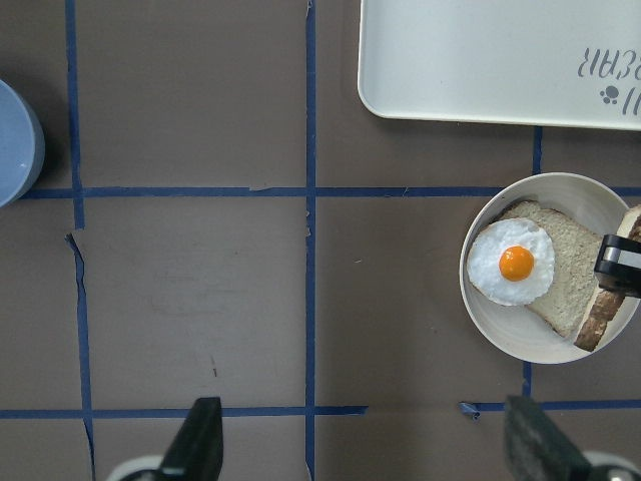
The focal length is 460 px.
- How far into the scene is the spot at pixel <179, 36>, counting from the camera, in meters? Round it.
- 0.47 meters
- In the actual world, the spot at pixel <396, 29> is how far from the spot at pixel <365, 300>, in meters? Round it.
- 0.28 meters
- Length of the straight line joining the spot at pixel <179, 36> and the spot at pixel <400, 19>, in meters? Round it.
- 0.22 meters
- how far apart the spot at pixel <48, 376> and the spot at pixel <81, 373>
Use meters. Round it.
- 0.04 meters
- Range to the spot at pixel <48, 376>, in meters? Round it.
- 0.49 meters
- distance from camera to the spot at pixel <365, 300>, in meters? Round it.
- 0.50 meters
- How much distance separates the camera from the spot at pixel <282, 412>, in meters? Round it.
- 0.51 meters
